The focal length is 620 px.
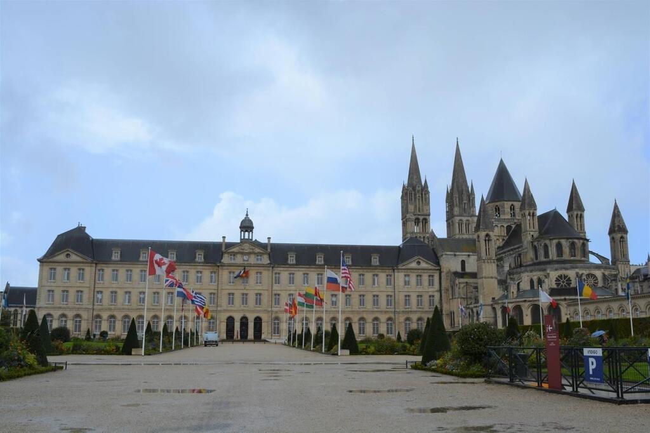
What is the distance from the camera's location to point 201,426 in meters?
9.71

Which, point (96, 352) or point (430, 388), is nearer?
point (430, 388)

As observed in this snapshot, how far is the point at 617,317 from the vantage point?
54.8m

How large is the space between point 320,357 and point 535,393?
70.0 ft

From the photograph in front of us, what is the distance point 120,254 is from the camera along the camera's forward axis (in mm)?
73812

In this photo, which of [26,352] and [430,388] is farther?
[26,352]

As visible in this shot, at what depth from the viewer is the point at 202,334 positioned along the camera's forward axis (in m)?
69.2

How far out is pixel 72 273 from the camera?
234 feet

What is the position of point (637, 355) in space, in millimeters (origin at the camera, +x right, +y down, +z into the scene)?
(6470, 2884, 12758)

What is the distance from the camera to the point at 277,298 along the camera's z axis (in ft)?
246

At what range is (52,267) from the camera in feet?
233

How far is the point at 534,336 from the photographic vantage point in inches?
1271

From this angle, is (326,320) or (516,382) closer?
(516,382)

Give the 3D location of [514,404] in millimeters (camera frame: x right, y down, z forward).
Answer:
(3861, 3823, 12562)

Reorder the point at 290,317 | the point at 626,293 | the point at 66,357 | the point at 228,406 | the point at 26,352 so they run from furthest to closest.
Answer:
1. the point at 290,317
2. the point at 626,293
3. the point at 66,357
4. the point at 26,352
5. the point at 228,406

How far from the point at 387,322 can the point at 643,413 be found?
65.7 metres

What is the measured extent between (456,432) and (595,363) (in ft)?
19.1

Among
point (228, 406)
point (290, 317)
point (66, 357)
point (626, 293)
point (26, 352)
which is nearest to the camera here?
point (228, 406)

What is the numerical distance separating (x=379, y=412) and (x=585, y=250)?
69.3 m

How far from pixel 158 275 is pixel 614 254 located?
5648 cm

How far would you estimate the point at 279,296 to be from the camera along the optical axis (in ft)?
247

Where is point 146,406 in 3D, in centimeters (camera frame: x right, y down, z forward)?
(-352, 376, 1219)

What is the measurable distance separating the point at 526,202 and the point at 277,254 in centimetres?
3250
